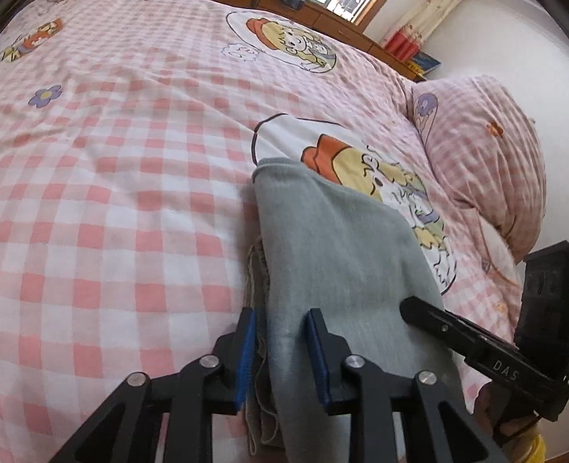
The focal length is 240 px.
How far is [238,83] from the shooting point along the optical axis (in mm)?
294

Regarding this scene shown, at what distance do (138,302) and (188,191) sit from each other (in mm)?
87

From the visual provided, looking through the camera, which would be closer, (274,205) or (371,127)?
(274,205)

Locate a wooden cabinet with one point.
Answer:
(328, 19)

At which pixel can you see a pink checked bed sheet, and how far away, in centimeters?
(111, 180), 13.7 centimeters

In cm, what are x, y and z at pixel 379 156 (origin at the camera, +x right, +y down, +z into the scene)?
(15.3, -12.4, 35.7)

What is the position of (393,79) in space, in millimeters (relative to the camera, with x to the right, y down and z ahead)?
(438, -620, 761)

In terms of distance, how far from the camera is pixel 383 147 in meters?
0.402

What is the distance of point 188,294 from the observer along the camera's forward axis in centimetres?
12.0

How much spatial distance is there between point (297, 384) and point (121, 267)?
4.28 inches

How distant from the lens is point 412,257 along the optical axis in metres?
0.171

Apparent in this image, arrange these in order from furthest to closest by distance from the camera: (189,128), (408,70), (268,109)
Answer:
(408,70)
(268,109)
(189,128)

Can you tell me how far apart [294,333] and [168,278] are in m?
0.073

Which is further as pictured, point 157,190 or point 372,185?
point 372,185

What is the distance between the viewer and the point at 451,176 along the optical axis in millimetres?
454

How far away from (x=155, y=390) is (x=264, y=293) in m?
0.083

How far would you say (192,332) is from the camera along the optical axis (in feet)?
0.359

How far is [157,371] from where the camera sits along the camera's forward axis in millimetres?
90

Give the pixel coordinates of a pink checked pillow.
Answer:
[485, 150]

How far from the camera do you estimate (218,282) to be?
5.21 inches
